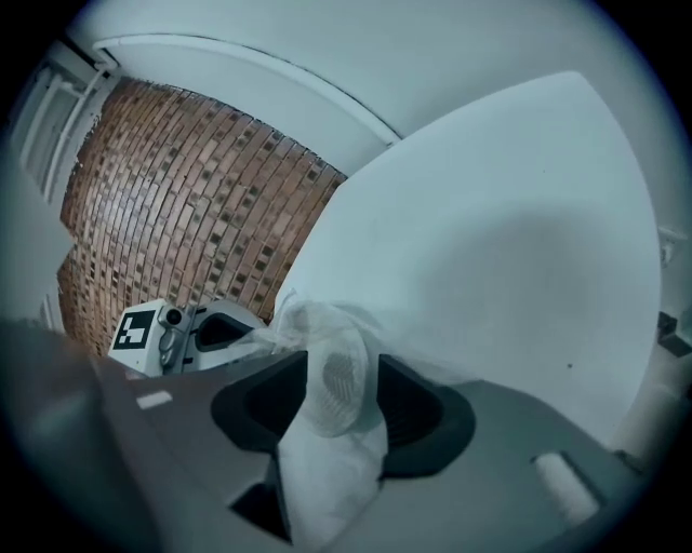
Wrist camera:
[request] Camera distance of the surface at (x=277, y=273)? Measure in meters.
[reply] 0.788 meters.
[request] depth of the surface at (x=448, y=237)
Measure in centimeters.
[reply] 11.2 centimeters.
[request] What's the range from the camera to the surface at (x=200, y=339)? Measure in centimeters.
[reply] 13.5 centimeters.
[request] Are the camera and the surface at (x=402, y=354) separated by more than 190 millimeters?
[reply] No.
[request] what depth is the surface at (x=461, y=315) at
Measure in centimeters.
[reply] 8.1 centimeters.
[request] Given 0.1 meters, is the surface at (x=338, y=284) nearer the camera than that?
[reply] No.
